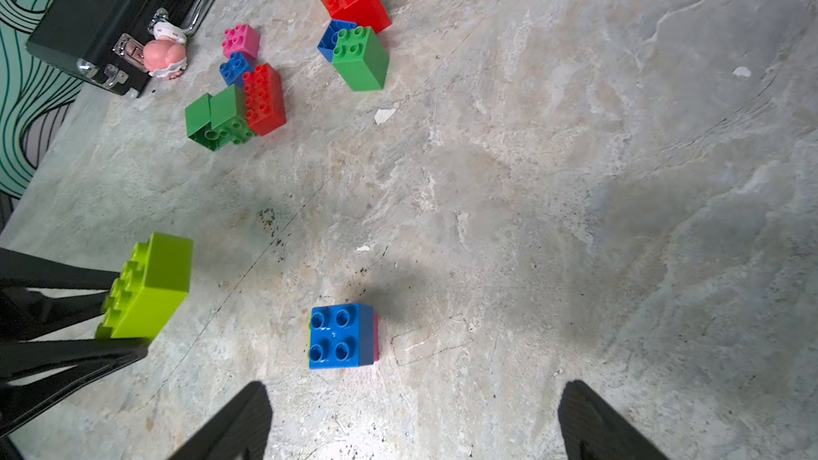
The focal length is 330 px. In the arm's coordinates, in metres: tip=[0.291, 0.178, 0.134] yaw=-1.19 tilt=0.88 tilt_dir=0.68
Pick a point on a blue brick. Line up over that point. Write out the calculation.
Blue brick: pixel (343, 323)
Going straight down, the gripper lands at: (478, 372)
Error right in the picture ≈ -0.071 m
Error up in the picture ≈ 0.025 m
Picture right, in the arm's axes = (cos(yaw), sin(yaw)) = (cos(-1.19), sin(-1.19)) = (0.372, -0.928)
Picture up, in the arm's axes = (-sin(yaw), cos(yaw)) = (0.928, 0.372)
Move = error right * picture right + error up * picture up = -0.071 * (0.372, -0.928) + 0.025 * (0.928, 0.372) = (-0.003, 0.075) m
Target = tip + move = (0.291, 0.178) + (-0.003, 0.075) = (0.288, 0.253) m
Distance to move = sqrt((-0.003)^2 + 0.075^2) = 0.075 m
Lined up already (within 0.02 m)? 0.075 >= 0.02, so no
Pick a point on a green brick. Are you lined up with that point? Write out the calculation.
Green brick: pixel (360, 57)
Going straight down, the gripper lands at: (478, 372)
Error right in the picture ≈ -0.077 m
Error up in the picture ≈ 0.222 m
Picture right, in the arm's axes = (cos(yaw), sin(yaw)) = (cos(-1.19), sin(-1.19)) = (0.372, -0.928)
Picture up, in the arm's axes = (-sin(yaw), cos(yaw)) = (0.928, 0.372)
Move = error right * picture right + error up * picture up = -0.077 * (0.372, -0.928) + 0.222 * (0.928, 0.372) = (0.177, 0.154) m
Target = tip + move = (0.291, 0.178) + (0.177, 0.154) = (0.468, 0.332) m
Distance to move = sqrt(0.177^2 + 0.154^2) = 0.235 m
Lined up (within 0.02 m)? 0.235 >= 0.02, so no
